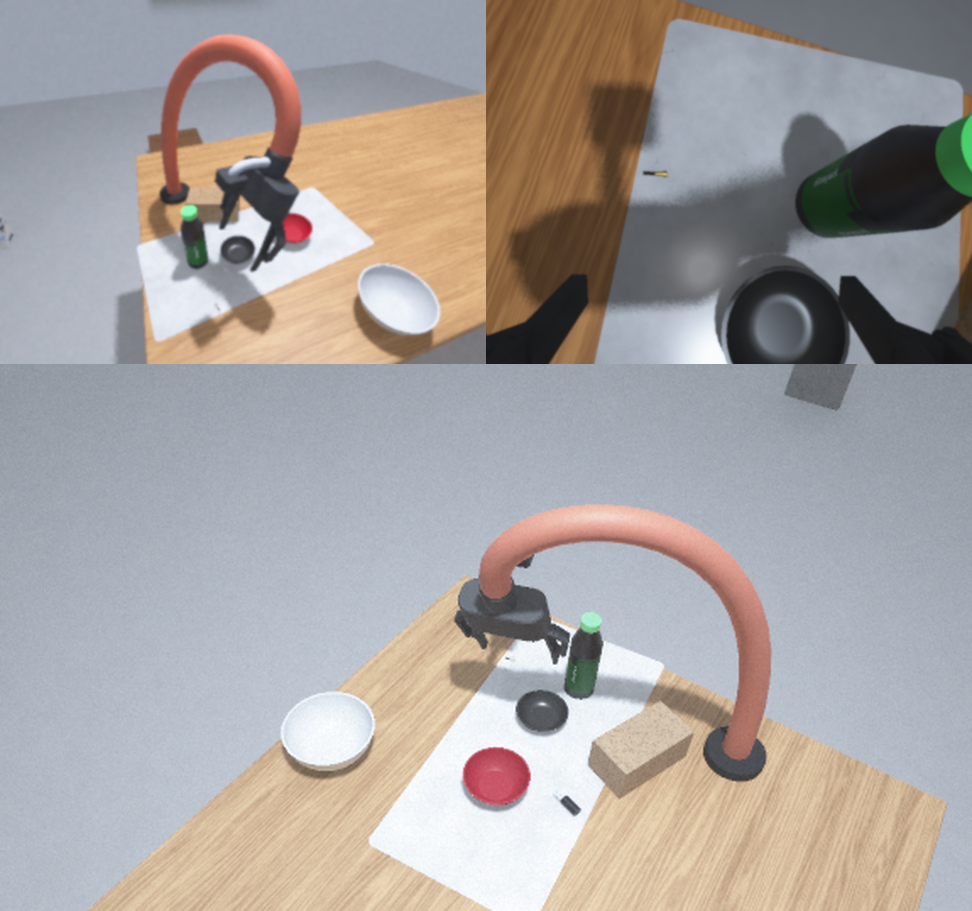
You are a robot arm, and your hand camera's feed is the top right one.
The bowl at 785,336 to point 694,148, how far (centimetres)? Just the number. 14.3
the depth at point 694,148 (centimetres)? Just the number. 27.1
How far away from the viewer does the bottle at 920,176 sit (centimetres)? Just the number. 14.6
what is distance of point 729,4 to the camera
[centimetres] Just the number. 133.0
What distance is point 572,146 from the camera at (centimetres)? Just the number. 26.1
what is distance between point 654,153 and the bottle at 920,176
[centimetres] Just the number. 17.6
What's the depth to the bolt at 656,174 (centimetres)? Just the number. 26.1
